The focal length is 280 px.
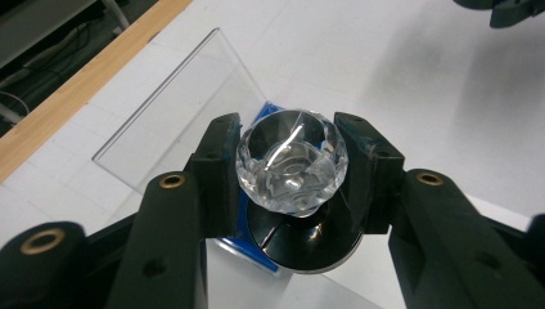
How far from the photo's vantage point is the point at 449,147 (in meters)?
0.238

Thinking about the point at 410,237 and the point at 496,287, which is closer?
the point at 496,287

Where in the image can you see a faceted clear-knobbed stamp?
(292, 161)

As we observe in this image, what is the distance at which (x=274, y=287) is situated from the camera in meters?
0.201

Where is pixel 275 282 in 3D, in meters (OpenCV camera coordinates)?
(0.002, 0.093, 0.203)

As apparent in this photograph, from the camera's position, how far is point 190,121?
0.726 ft

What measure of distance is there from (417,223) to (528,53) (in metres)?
0.328

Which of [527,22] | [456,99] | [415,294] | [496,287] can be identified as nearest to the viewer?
[496,287]

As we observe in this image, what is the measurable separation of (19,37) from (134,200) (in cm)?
151.5

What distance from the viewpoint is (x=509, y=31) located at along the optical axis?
0.297 metres

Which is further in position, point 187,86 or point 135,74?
point 135,74

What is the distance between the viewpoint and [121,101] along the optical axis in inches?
13.11

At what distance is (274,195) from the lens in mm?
87

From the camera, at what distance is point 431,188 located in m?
0.072

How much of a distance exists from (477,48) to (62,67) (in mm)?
1883

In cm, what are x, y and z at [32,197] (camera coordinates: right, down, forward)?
(-24.0, 4.3, 27.7)

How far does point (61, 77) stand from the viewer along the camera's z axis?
58.22 inches

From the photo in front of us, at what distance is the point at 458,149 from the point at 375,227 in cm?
19.6
